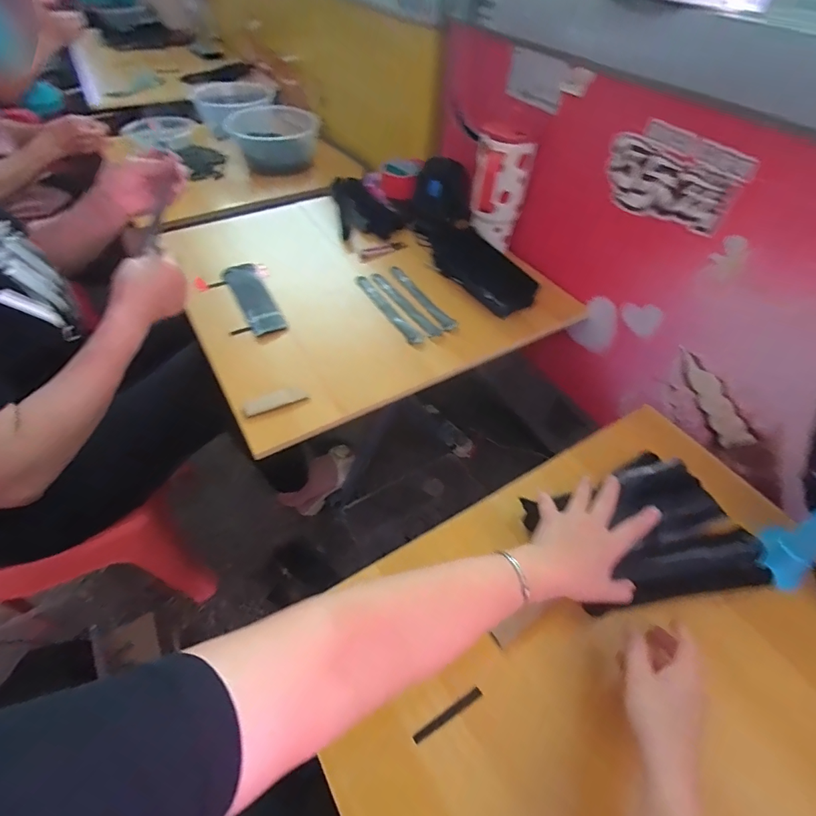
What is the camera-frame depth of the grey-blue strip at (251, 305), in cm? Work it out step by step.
Edge pixels: (235, 266), (272, 334)
Physical size across the view ≈ 12.3 cm
Apparent size = sqrt((272 - 235)^2 + (334 - 266)^2) = 77 px
Focal length ≈ 430 px
Distance = focal length * physical size / apparent size = 430 * 12.3 / 77 = 68.7 cm
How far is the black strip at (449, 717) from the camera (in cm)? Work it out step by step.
Edge pixels: (413, 742), (480, 690)
Physical size across the view ≈ 7.6 cm
Apparent size = sqrt((480 - 413)^2 + (742 - 690)^2) = 85 px
Distance = focal length * physical size / apparent size = 430 * 7.6 / 85 = 38.4 cm
